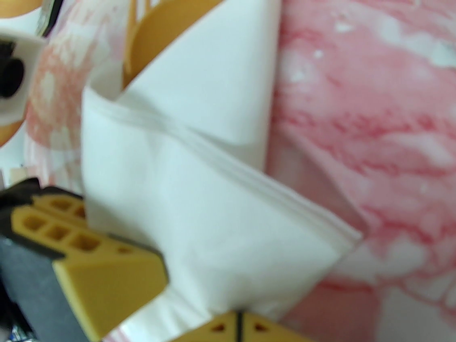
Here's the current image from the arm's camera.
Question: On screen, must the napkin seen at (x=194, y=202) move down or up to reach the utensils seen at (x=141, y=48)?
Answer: up

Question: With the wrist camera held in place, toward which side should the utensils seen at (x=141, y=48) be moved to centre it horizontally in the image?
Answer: right

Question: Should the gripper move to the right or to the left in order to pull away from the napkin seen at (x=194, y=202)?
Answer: right

